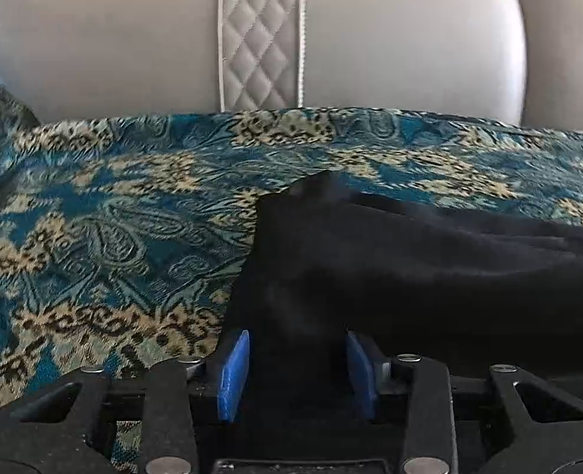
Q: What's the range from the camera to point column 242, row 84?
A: About 43.3 cm.
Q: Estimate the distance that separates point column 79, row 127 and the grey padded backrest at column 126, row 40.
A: About 10.8 cm.
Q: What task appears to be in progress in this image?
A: Handling black fabric, possibly folding it.
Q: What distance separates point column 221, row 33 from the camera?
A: About 41.2 cm.
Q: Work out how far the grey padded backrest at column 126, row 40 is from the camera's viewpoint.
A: About 41.5 cm.
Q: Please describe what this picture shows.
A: A black gripper with two blue fingertips is positioned over a piece of black fabric lying on a blue and beige paisley-patterned cover, with a pale grey padded backrest behind it.
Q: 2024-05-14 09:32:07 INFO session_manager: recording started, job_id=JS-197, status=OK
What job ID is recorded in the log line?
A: The recorded job ID is JS-197.
